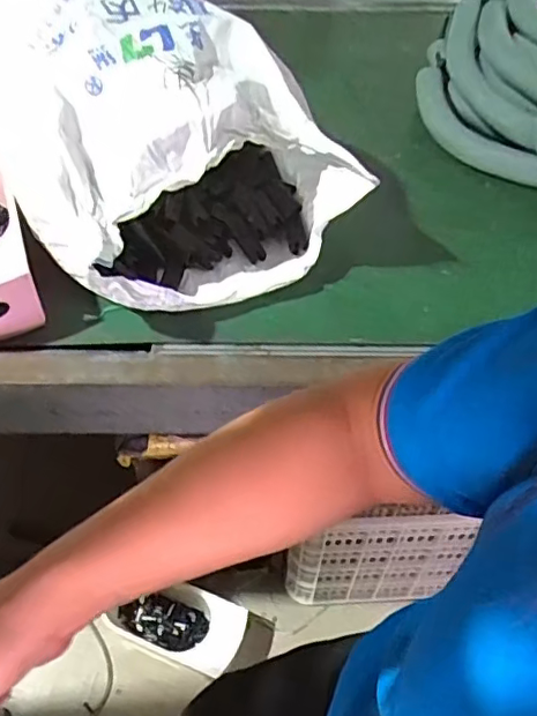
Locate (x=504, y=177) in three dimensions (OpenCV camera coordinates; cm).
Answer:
(41.0, -31.3, 114.8)

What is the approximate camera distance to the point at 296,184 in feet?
3.09

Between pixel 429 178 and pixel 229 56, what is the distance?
0.42m

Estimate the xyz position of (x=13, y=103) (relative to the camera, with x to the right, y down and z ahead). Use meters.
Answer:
(-0.316, -0.314, 0.814)

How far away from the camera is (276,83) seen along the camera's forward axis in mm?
829

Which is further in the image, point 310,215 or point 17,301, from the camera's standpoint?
point 310,215

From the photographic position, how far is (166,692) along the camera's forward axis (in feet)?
4.05

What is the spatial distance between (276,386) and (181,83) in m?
0.36

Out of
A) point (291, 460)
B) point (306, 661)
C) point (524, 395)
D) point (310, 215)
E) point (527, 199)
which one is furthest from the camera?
point (527, 199)

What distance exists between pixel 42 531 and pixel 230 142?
1.08 m

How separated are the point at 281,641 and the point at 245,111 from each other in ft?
3.52

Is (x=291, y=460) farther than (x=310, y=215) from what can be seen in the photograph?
No

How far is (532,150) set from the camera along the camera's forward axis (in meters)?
1.10

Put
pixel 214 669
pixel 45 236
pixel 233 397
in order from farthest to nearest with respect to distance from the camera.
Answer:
pixel 214 669 > pixel 45 236 > pixel 233 397

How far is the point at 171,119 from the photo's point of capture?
737 mm

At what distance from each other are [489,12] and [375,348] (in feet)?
3.56

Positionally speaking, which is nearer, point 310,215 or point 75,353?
point 75,353

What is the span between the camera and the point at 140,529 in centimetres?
33.5

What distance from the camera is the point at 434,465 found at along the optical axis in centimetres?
31.9

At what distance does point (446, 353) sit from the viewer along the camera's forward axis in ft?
1.11

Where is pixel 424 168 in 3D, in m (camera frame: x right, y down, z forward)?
(0.262, -0.318, 1.107)

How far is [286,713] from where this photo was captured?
0.60m

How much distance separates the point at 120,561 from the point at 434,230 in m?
0.78
